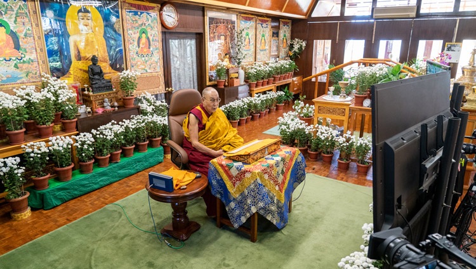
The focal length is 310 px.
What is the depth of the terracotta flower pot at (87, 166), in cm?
385.5
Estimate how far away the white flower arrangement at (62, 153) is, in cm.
359.0
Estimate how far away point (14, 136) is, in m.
3.422
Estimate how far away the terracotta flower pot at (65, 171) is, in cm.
362.3
